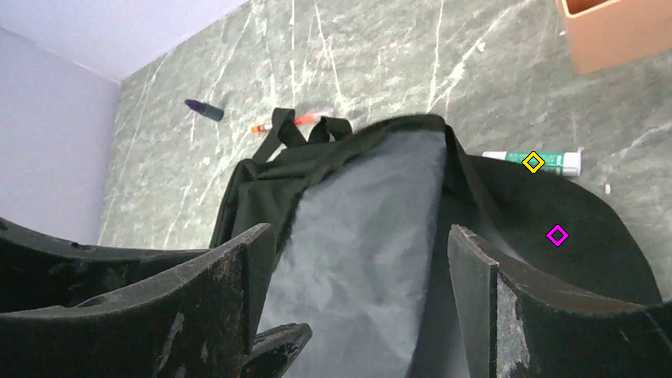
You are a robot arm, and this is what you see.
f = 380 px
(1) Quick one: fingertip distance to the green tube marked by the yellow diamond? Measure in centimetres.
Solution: 22.5 cm.
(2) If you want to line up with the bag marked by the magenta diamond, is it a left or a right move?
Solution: Right.
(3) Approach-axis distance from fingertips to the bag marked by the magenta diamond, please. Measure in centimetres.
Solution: 6.4 cm.
